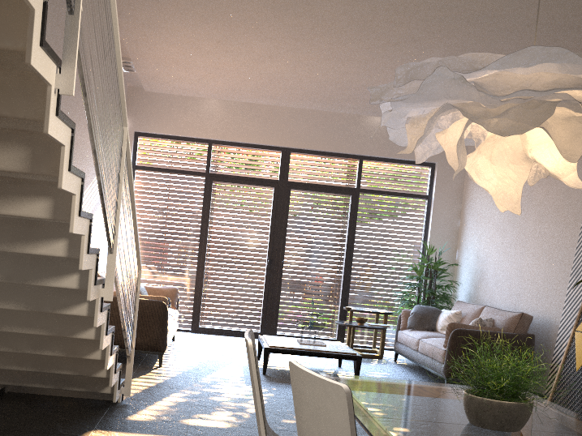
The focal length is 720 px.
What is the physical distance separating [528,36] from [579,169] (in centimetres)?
166

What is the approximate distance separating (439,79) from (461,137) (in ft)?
0.71

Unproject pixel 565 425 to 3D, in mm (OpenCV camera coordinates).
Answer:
(1016, 768, 2657)

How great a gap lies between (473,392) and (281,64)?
251 inches

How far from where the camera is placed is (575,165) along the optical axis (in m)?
2.45

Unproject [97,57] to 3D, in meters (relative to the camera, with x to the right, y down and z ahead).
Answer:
(-0.83, -0.68, 3.12)

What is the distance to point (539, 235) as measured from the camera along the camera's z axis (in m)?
8.32

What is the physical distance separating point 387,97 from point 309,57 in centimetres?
578

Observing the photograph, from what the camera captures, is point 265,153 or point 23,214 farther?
point 265,153

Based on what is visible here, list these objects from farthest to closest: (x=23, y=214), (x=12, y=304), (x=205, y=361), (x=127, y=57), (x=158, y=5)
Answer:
(x=127, y=57) > (x=205, y=361) > (x=158, y=5) > (x=12, y=304) > (x=23, y=214)

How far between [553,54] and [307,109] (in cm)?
891

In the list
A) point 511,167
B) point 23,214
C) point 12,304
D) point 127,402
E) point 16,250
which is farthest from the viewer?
point 127,402

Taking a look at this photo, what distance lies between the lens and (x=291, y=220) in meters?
11.0

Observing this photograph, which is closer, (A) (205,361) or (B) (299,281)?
(A) (205,361)

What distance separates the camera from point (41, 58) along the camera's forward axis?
241 centimetres

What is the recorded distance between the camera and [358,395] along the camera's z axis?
9.29 feet

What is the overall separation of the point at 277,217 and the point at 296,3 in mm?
4869

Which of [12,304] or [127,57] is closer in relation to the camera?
[12,304]

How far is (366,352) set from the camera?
1039cm

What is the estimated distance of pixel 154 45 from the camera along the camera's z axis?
26.3 feet

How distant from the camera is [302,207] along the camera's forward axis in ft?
36.1

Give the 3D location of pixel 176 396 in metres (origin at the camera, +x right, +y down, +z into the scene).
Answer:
(-0.95, 1.49, 5.84)

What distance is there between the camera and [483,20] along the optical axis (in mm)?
6426
